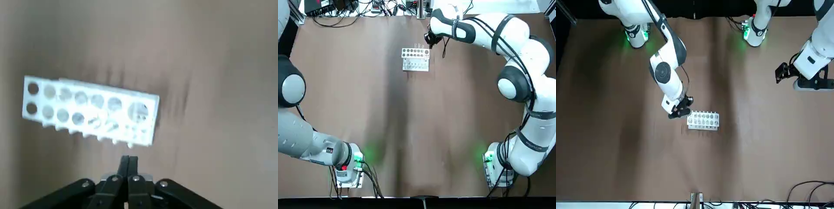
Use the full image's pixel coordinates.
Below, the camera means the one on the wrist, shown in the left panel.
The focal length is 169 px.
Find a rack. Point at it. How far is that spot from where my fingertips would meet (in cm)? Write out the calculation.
Where the fingertips would meet: at (130, 164), depth ≈ 15.6 cm
Rack: at (89, 109), depth ≈ 25.8 cm
Forward = object depth − fingertip depth = 25.8 − 15.6 = 10.2 cm
Right of the fingertips ≈ -6.8 cm
Down from the fingertips ≈ -4.8 cm
Total distance = √(forward² + right² + down²) = √(10.2² + (-6.8)² + (-4.8)²) = 13.2 cm
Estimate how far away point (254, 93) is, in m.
0.300
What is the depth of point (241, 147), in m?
0.314
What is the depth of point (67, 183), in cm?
39.6
